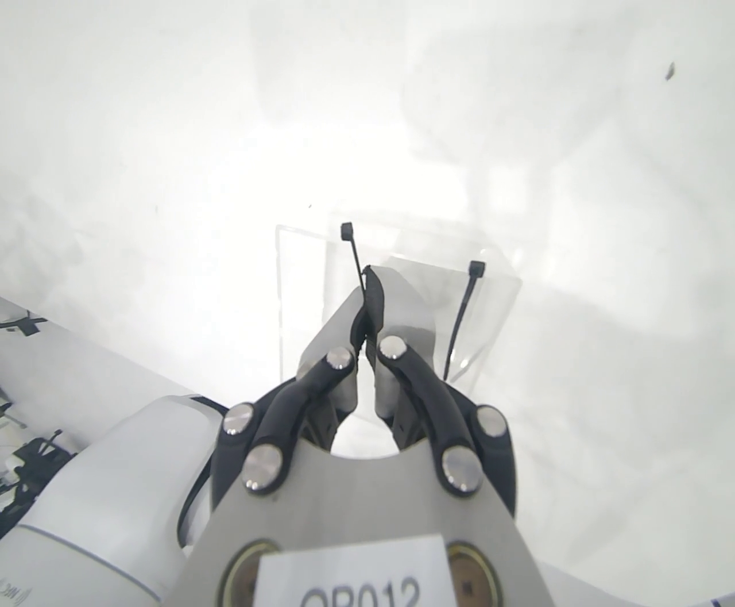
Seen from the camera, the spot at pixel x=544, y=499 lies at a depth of 0.169 meters.
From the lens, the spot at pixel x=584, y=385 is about 0.131 meters away.
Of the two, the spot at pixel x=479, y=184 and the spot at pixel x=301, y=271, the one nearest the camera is the spot at pixel x=479, y=184.
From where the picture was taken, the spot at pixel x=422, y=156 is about 0.113 meters away.
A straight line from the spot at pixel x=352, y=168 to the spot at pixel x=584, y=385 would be 0.158 meters long.
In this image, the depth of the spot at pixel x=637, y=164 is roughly 0.093 meters.
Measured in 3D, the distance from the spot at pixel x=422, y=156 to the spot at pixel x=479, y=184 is 0.027 meters.
